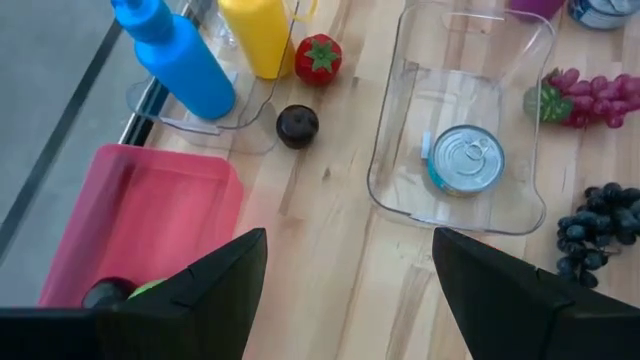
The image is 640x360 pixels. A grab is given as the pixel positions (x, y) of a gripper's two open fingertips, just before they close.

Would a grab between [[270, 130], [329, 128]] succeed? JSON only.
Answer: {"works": true}

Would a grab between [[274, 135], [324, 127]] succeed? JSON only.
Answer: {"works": true}

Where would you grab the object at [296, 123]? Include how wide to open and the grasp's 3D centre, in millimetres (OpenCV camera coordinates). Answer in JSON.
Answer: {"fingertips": [[273, 142], [326, 122]], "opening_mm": 77, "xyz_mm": [-31, -69, 439]}

